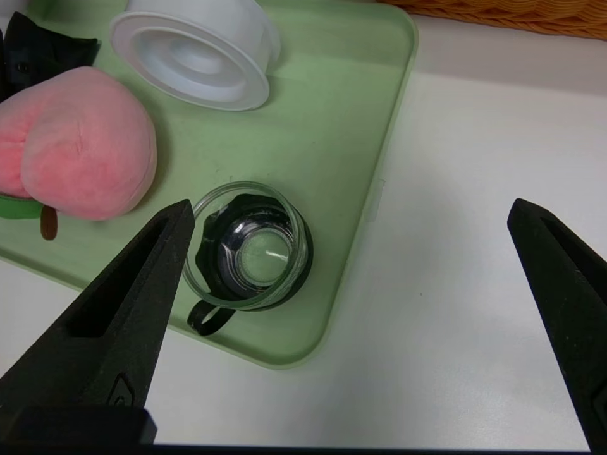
What depth would a depth sensor at the camera report for point (606, 156)?
1) 0.37 m
2) 0.25 m
3) 0.17 m
Answer: 2
please estimate depth for point (478, 73)
1) 0.28 m
2) 0.40 m
3) 0.20 m
Answer: 1
Which of point (443, 421) and point (349, 149) is at the greater distance from the camera?
1) point (443, 421)
2) point (349, 149)
Answer: 2
